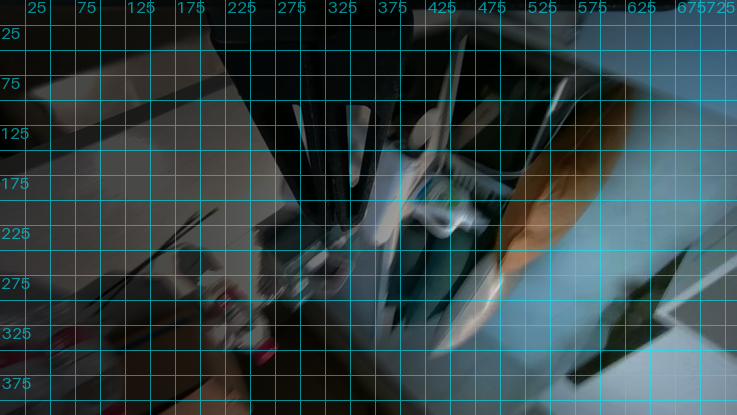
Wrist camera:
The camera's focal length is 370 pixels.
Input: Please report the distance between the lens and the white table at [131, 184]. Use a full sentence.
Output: The white table at [131, 184] is at a depth of 20.7 in.
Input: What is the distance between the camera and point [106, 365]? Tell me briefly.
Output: The image puts point [106, 365] at a depth of 18.9 in.
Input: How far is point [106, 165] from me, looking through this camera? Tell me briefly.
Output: Point [106, 165] lies at roughly 19.1 in from the camera.
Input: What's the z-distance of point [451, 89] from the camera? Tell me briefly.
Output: The camera sees point [451, 89] at a depth of 40.0 in.
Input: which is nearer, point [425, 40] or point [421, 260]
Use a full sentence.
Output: Of point [425, 40] and point [421, 260], the one in front from the camera's view is point [425, 40].
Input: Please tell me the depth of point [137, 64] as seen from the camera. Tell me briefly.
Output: The z-distance from the camera to point [137, 64] is 47.5 in.
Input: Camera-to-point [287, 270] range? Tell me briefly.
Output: The camera is separated from point [287, 270] by 31.2 in.
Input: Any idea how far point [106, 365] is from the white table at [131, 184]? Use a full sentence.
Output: The vector from point [106, 365] to the white table at [131, 184] has a length of 9.6 in.
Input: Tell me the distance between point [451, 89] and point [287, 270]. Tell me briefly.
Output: The distance of point [451, 89] from point [287, 270] is about 25.6 in.
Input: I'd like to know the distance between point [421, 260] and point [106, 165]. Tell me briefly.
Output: The straight-line distance between point [421, 260] and point [106, 165] is 43.5 in.
